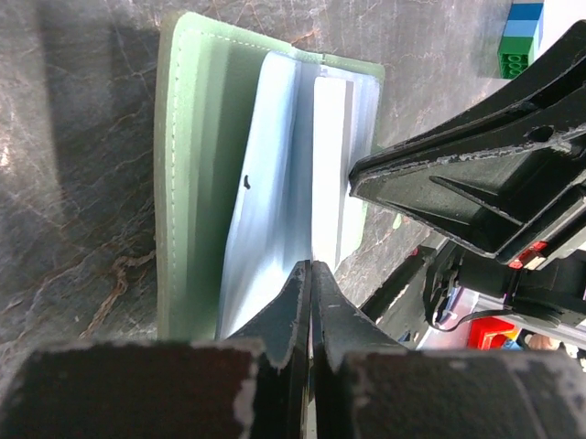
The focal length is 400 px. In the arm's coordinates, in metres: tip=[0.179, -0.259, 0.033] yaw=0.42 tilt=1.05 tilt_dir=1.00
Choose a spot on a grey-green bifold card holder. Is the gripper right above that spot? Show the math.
Grey-green bifold card holder: at (211, 52)
Going straight down, the gripper lands at: (276, 258)
Error right in the image ~ -0.023 m
Error up in the image ~ 0.075 m
Image right, in the arm's axes = (cos(yaw), sin(yaw)) = (cos(0.42), sin(0.42)) = (0.913, 0.408)
Image up, in the arm's axes = (-sin(yaw), cos(yaw)) = (-0.408, 0.913)
Move = error right * image right + error up * image up = -0.023 * (0.913, 0.408) + 0.075 * (-0.408, 0.913) = (-0.052, 0.059) m
Target = tip + move = (0.179, -0.259) + (-0.052, 0.059) = (0.127, -0.200) m
Length of the move = sqrt((-0.052)**2 + 0.059**2) = 0.079 m
Lined up (within 0.02 m)? 0.079 >= 0.02, so no
